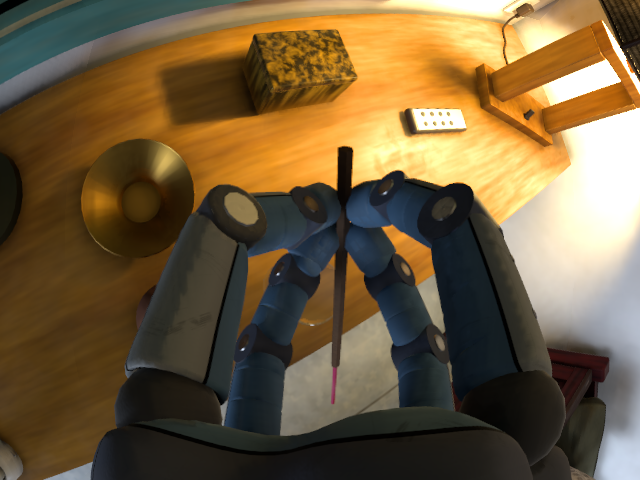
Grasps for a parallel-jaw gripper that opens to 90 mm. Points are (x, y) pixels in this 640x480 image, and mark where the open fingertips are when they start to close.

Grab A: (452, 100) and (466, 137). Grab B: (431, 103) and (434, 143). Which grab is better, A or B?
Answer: B

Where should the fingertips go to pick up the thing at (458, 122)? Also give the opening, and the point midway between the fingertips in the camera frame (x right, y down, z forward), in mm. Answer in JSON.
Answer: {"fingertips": [[429, 104], [441, 140]], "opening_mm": 62, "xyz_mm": [186, -189, 476]}

